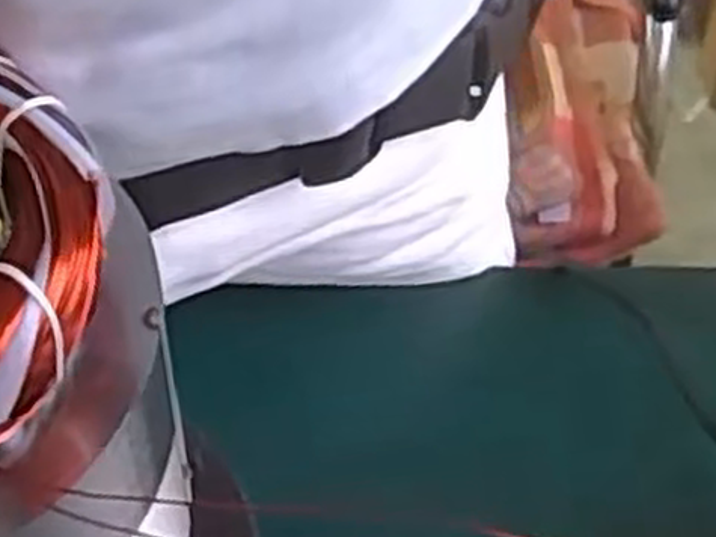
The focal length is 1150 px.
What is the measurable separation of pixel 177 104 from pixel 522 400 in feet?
0.704

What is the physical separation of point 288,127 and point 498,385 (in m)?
0.180

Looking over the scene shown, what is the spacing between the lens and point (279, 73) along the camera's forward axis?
1.057 ft

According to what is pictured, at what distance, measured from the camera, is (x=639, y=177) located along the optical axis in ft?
2.817

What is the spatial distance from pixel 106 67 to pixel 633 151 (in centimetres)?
62.6

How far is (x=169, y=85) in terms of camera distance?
313mm

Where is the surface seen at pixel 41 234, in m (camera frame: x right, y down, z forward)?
(-0.068, -0.008, 0.244)

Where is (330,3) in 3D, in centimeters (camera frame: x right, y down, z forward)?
(-0.8, -6.8, 31.2)

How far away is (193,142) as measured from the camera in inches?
13.14

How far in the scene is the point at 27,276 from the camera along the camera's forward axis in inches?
9.31

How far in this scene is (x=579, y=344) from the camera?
18.93 inches

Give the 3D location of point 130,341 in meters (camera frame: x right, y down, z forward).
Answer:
(-0.056, 0.018, 0.281)

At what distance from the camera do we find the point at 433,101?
0.395 m

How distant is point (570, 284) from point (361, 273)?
0.091 meters

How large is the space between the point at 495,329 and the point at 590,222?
0.381 meters

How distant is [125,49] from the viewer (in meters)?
0.297

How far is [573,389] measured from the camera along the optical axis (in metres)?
0.470
